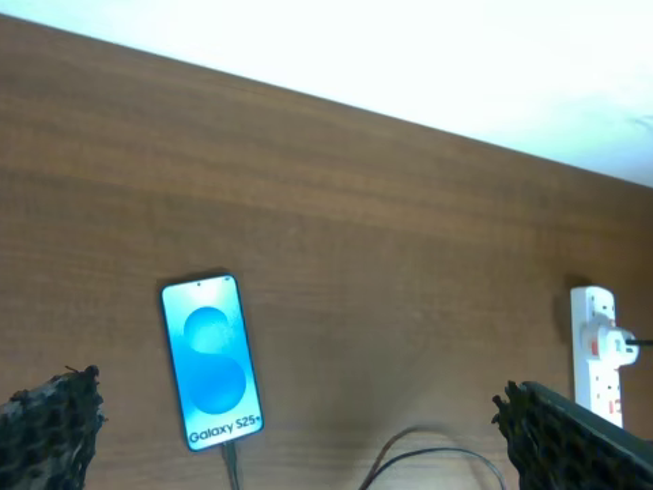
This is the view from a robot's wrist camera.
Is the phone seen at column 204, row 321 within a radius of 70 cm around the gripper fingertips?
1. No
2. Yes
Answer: 2
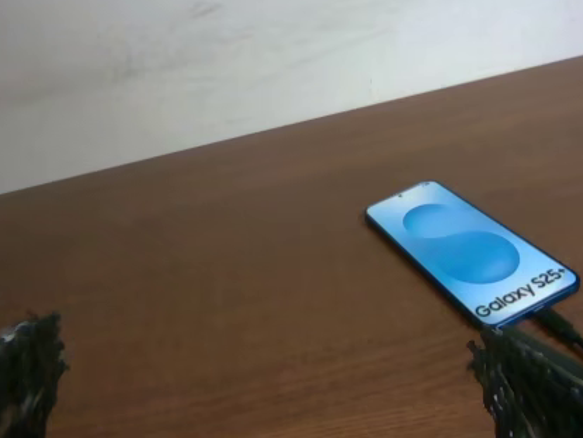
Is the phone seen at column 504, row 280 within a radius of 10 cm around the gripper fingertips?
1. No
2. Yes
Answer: 1
